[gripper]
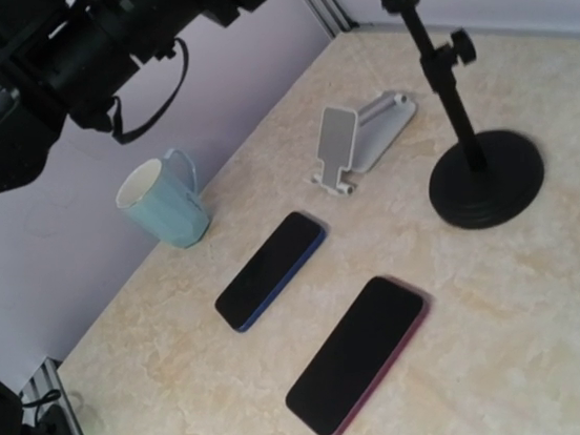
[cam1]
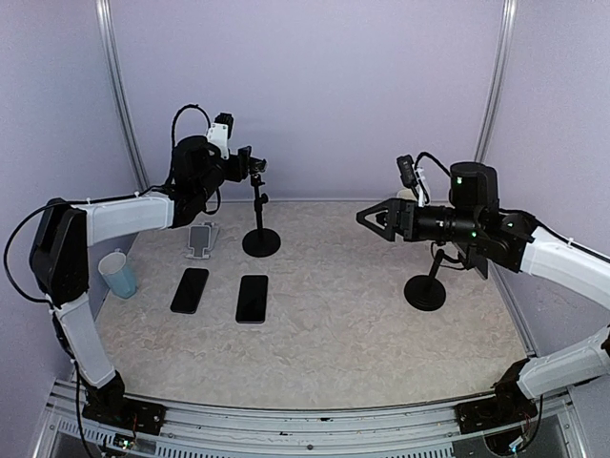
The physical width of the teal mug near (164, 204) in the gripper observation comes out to 12.6 centimeters.
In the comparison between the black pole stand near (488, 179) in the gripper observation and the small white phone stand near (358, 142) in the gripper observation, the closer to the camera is the black pole stand.
